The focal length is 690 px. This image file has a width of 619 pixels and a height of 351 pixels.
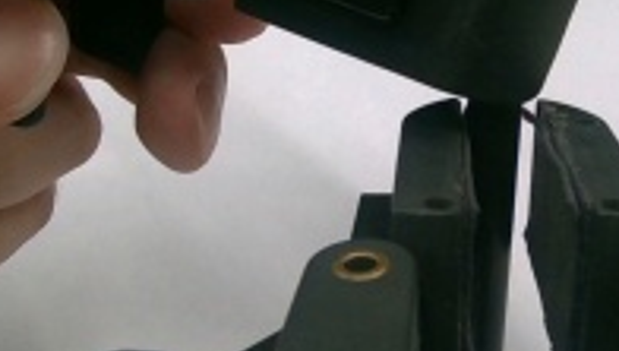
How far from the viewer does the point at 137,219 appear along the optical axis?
0.248m

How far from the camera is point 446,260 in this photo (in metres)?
0.072

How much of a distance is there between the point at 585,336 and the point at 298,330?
0.034 metres

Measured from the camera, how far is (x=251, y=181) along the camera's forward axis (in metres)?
0.260

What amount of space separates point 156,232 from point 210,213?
18 mm

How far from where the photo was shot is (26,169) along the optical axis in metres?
0.140

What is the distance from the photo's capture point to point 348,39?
88 millimetres

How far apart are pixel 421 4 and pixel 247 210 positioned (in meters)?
0.176

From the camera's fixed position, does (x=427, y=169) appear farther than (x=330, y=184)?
No

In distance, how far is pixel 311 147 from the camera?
10.85 inches

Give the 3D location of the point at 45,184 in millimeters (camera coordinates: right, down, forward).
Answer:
(-50, 2, 147)

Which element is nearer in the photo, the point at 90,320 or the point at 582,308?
the point at 582,308

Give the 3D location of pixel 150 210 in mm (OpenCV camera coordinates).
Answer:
(-53, 12, 251)

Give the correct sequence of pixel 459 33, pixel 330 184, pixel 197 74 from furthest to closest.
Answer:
pixel 330 184, pixel 197 74, pixel 459 33

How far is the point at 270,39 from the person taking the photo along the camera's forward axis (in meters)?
0.364

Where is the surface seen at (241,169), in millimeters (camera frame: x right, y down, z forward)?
(-24, -3, 267)

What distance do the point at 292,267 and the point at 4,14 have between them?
13.8cm

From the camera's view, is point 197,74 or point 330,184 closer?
point 197,74

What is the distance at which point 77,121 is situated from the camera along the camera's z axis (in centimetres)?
14.5

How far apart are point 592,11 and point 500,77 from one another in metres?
0.343

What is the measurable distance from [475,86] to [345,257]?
0.024m

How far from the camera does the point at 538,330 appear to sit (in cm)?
18.7

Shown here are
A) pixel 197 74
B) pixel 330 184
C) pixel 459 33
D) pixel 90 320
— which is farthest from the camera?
pixel 330 184
